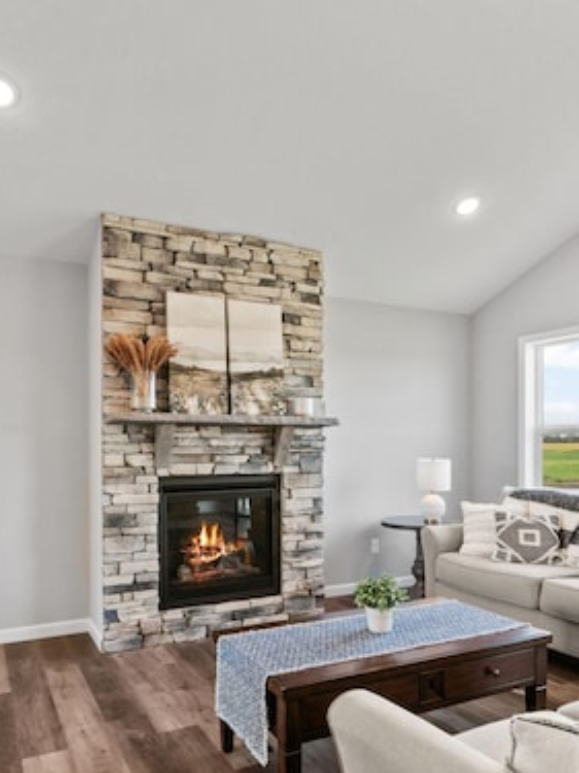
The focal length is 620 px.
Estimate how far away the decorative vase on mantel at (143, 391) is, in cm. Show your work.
Edges: (143, 370), (143, 412)
Physical size ≈ 24.8 cm
Size in the image = 412 - 370 = 42 px
Distance = focal length * physical size / size in the image = 620 * 24.8 / 42 = 366.1 cm
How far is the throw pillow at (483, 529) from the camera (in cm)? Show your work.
Edges: (481, 502), (481, 557)
Physical size ≈ 36.4 cm
Size in the image = 557 - 502 = 55 px
Distance = focal length * physical size / size in the image = 620 * 36.4 / 55 = 410.3 cm
